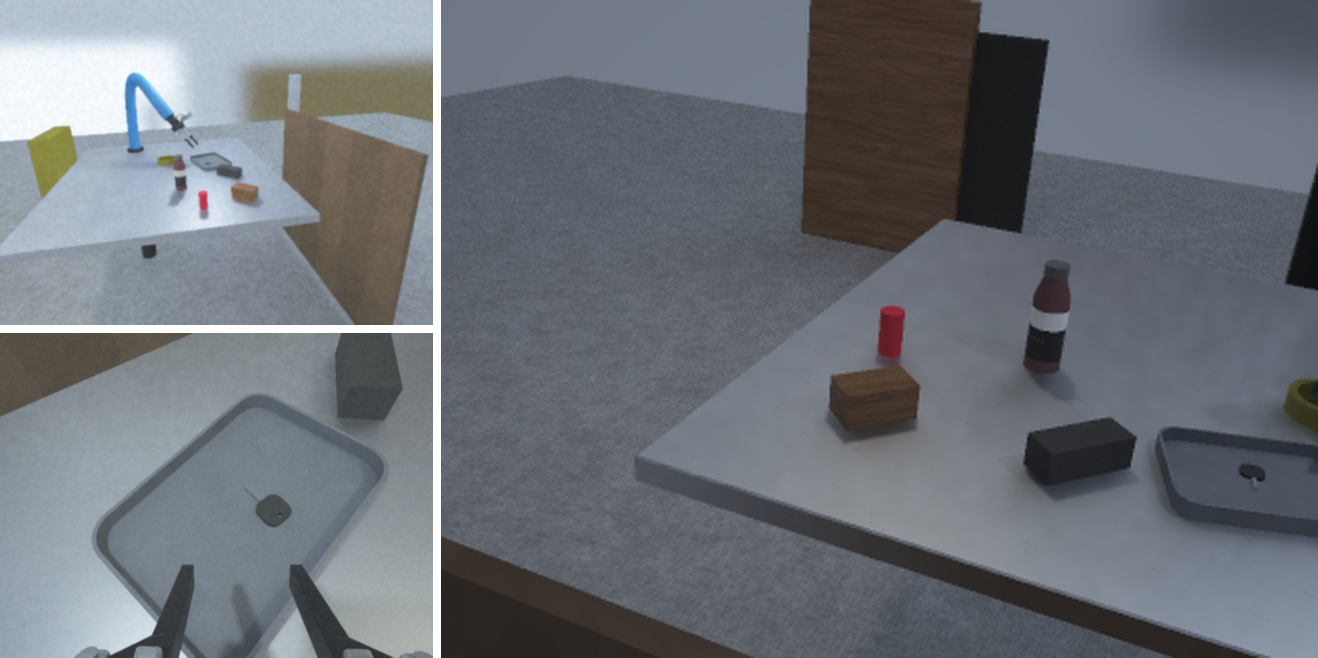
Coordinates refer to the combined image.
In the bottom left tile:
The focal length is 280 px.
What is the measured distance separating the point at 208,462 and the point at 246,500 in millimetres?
52

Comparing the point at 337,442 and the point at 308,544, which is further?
the point at 337,442

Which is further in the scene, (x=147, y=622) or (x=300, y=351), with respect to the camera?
(x=300, y=351)

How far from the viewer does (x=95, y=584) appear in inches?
8.11

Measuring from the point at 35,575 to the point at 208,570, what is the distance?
133 millimetres

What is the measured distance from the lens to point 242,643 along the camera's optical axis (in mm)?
176

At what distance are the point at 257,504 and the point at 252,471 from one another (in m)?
0.04

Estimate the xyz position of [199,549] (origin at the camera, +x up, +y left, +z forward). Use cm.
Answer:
(-4.1, 1.2, 21.0)

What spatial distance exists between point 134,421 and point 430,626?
293mm

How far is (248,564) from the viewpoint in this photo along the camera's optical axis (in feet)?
0.66

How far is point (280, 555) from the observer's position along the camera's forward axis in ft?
0.67

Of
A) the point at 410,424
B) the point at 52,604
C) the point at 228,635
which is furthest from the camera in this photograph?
the point at 410,424

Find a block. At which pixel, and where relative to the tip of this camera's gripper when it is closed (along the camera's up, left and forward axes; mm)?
[366,376], offset (140, -120, 119)

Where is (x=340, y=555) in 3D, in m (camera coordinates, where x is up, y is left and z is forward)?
(-0.043, -0.090, 0.203)

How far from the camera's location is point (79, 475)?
0.26m

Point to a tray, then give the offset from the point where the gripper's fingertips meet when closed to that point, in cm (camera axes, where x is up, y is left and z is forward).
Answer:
(227, 526), offset (1.2, 0.2, 9.4)

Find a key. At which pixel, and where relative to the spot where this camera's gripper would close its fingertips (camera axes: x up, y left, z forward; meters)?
(269, 507), offset (0.026, -0.031, 0.095)

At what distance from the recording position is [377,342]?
0.27 metres

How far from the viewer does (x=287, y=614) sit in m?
0.18

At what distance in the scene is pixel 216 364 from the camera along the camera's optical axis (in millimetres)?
326
